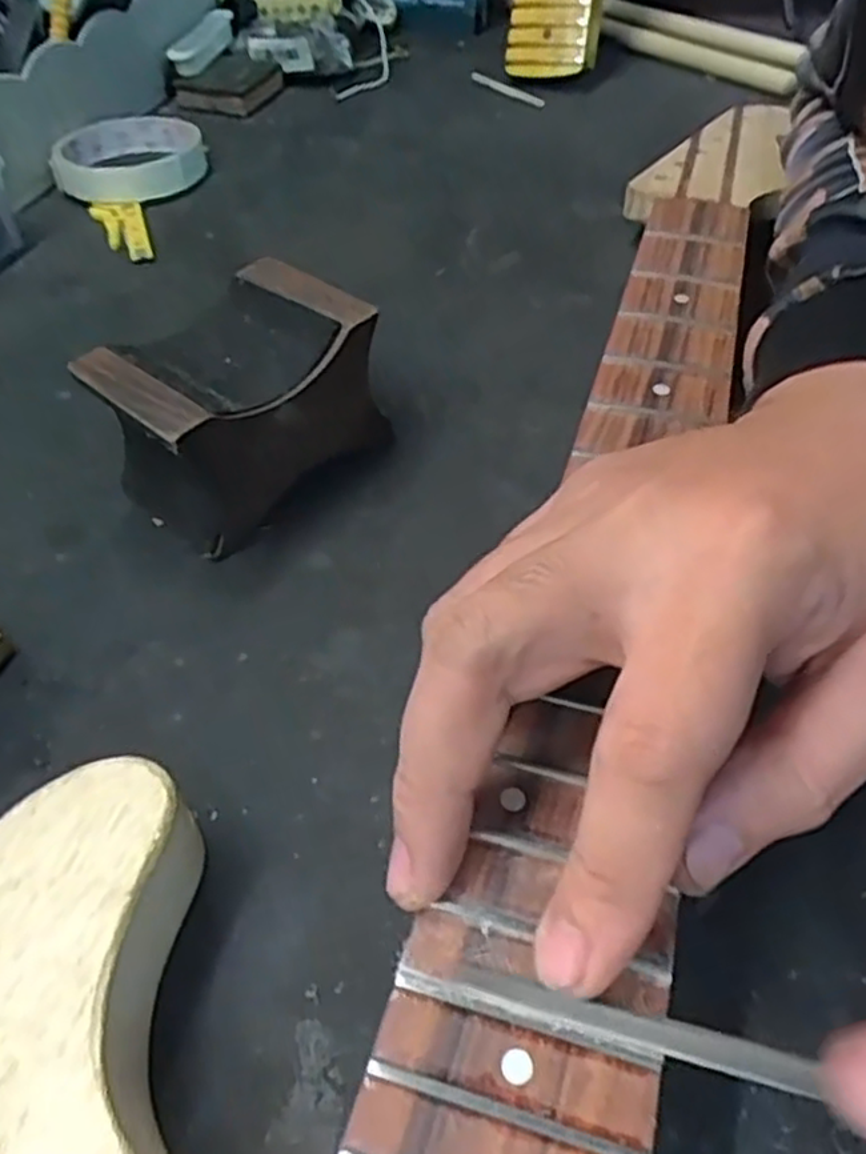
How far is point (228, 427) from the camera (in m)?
0.28
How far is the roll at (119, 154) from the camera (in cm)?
49.2
